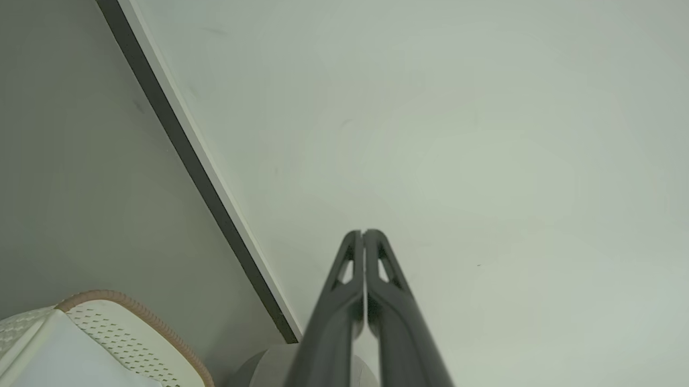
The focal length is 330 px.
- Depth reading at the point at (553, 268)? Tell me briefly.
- About 74.8 cm from the camera.
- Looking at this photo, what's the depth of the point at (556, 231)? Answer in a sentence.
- Its depth is about 70.0 cm.
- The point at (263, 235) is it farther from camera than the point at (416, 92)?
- yes
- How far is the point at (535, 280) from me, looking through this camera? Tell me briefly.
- Close to 77.0 cm.
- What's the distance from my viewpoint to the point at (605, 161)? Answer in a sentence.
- I'd say 61.2 cm.
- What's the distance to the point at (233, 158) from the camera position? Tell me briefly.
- Roughly 71.7 cm.
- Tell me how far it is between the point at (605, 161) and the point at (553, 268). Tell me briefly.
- About 27.9 cm apart.
